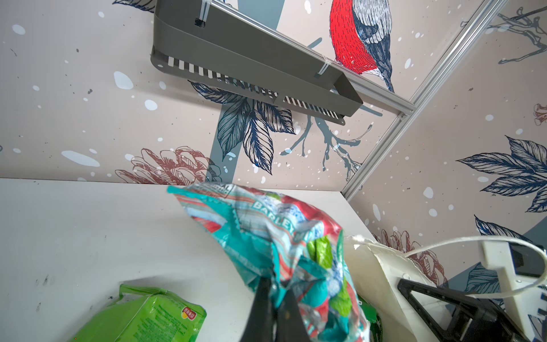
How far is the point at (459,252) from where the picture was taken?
around 570 mm
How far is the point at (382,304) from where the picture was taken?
around 295 mm
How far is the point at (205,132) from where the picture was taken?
around 515 mm
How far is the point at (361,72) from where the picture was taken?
around 573 mm
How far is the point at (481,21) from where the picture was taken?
around 564 mm
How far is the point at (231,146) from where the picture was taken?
around 570 mm
